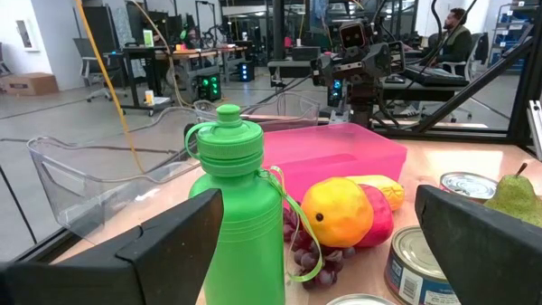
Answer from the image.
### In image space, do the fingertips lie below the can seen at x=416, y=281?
No

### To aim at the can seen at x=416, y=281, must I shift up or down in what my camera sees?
Down

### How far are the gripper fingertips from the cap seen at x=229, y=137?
101 mm

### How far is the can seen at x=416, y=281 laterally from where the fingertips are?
101 mm to the right

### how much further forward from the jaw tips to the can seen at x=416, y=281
106 mm

